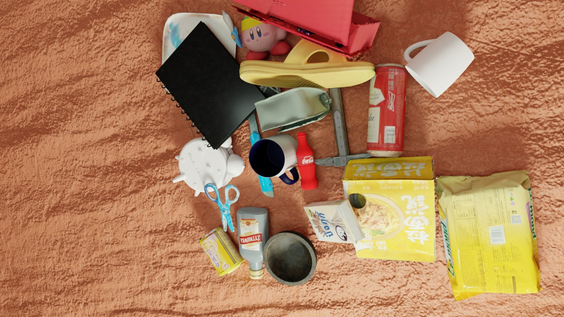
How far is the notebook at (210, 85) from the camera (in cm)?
87.2
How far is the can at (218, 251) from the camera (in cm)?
95.1
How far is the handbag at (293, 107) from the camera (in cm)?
79.4
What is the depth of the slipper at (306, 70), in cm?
76.3
